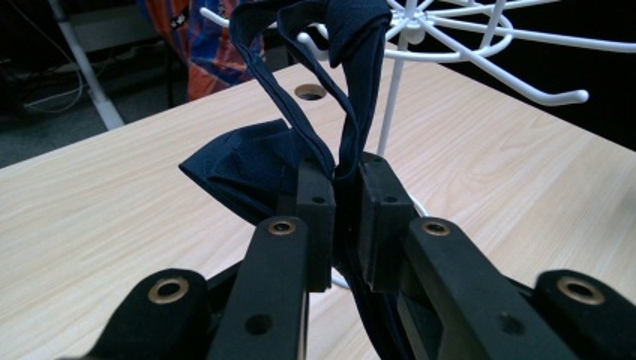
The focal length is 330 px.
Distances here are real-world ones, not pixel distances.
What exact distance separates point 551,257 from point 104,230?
0.432 m

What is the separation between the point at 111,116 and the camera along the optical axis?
144.1 centimetres

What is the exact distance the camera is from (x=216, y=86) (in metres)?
0.975

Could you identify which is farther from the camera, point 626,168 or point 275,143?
point 626,168

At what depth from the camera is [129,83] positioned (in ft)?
5.390

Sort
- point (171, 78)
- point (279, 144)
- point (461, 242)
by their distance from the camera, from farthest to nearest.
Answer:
1. point (171, 78)
2. point (279, 144)
3. point (461, 242)

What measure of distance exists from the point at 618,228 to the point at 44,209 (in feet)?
1.951

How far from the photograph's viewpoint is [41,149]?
1332 millimetres

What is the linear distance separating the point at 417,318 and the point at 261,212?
0.062 meters

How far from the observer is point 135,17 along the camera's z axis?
58.97 inches

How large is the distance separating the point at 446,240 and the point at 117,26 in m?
1.830

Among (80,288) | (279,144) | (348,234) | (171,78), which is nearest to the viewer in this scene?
(348,234)

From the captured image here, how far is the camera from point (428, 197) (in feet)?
1.178

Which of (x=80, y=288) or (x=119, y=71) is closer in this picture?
(x=80, y=288)

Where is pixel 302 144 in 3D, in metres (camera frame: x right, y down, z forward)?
(-0.006, -0.013, 0.119)

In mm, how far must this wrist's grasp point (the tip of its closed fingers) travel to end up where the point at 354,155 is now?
15

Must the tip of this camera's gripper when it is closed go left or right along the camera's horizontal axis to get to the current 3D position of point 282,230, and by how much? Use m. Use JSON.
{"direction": "left", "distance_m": 0.018}

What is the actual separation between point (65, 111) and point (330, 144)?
1.639 meters

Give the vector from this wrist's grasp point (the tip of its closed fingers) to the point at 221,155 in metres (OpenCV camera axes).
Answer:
(-0.048, -0.012, 0.016)

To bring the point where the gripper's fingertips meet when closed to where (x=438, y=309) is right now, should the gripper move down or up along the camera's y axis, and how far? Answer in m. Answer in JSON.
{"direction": "down", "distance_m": 0.022}

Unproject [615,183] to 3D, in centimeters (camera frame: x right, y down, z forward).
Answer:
(35.8, 0.4, 38.9)

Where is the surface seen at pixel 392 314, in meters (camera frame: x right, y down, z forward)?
(0.022, 0.041, 0.098)

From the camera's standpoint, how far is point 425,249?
0.226 ft

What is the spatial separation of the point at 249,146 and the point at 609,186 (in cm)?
45.6

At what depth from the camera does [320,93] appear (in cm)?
49.7

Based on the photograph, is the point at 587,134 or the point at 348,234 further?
the point at 587,134

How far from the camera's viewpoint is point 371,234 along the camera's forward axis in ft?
0.279
